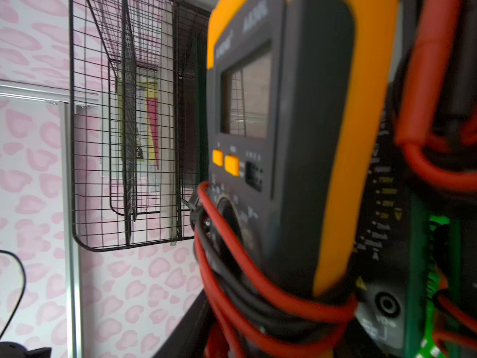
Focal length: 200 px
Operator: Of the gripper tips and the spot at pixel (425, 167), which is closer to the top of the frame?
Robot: the spot at pixel (425, 167)
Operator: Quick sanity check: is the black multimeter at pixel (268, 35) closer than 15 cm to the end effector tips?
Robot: yep
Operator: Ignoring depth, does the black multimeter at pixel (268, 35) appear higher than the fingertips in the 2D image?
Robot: yep
